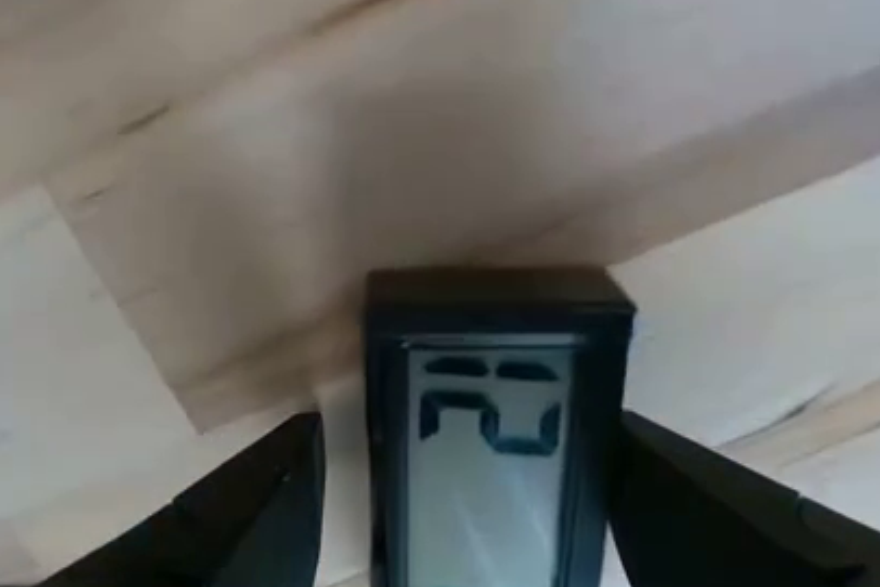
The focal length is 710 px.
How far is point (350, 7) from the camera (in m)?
0.09
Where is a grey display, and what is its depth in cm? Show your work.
Pixel: (497, 466)
Edge pixels: (371, 473), (605, 473)
Size in the image = 605 - 371 = 234 px
Actual size ~ 3.3 cm
Depth = focal length * actual size / size in the image = 710 * 3.3 / 234 = 10.0 cm
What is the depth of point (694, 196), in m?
0.10
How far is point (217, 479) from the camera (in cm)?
8.0
